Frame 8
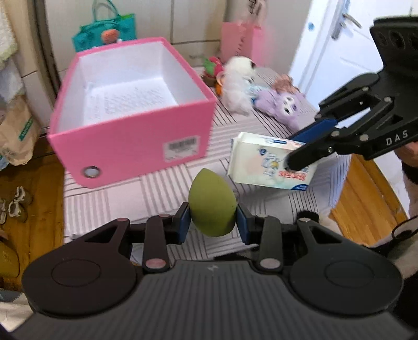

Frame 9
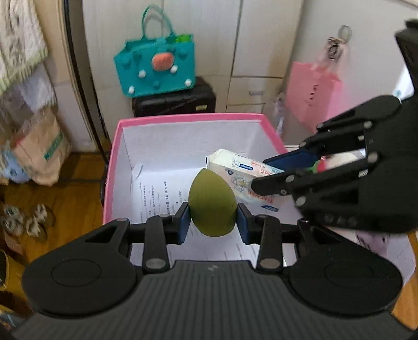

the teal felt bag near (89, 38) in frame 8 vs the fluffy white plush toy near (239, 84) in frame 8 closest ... The fluffy white plush toy.
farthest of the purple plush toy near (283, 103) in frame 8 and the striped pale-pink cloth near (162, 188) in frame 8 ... The purple plush toy.
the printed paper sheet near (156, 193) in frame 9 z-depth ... 11 in.
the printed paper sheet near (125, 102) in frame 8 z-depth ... 15 in.
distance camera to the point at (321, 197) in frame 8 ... 12 in.
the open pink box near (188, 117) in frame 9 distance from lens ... 10 in.
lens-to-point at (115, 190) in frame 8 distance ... 10 in.
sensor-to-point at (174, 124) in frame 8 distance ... 9 in.
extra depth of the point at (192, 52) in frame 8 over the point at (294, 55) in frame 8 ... 19 in.
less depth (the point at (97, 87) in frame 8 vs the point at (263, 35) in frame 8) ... The point at (97, 87) in frame 8.
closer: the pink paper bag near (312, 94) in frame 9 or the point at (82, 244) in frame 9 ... The point at (82, 244) in frame 9.
